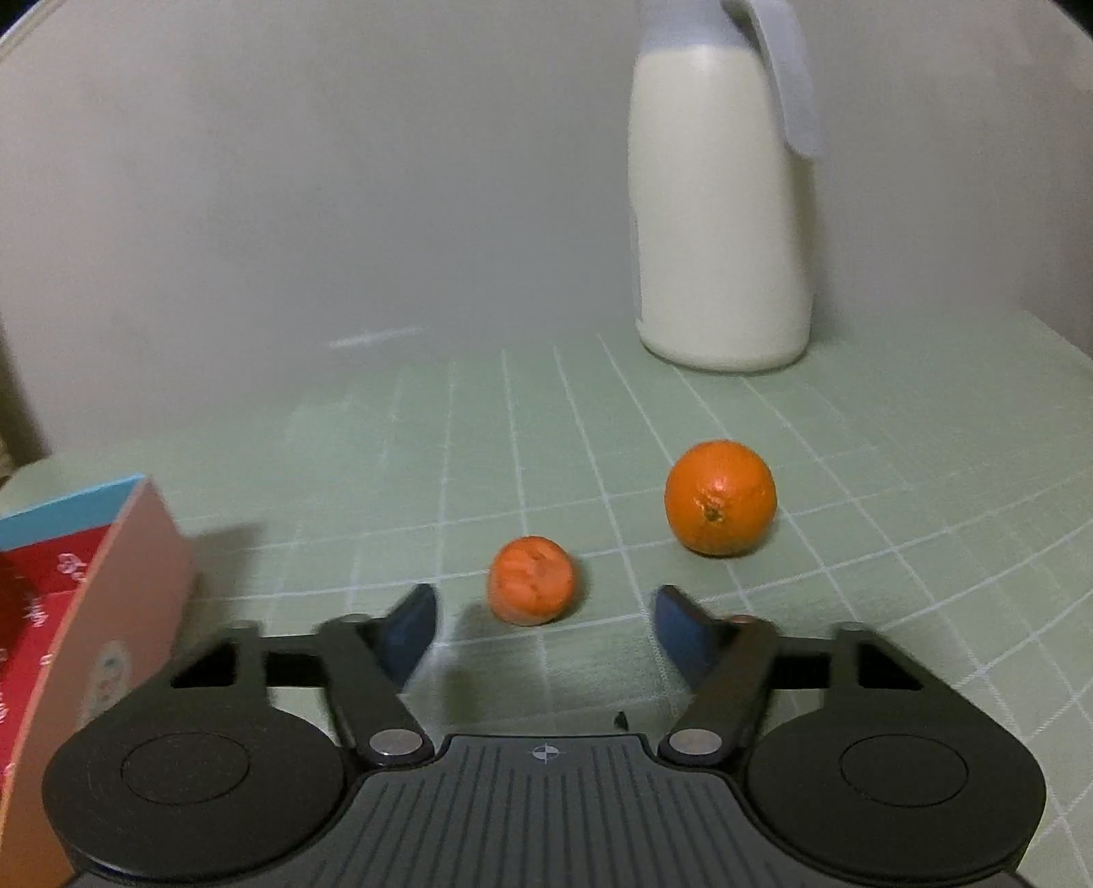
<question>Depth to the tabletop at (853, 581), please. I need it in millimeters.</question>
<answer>About 166 millimeters.</answer>
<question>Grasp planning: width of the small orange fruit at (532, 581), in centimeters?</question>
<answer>About 3.1 centimeters.</answer>
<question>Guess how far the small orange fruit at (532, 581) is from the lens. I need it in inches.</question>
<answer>About 6.5 inches.</answer>
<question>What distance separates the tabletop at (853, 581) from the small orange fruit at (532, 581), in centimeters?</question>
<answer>About 12.1 centimeters.</answer>
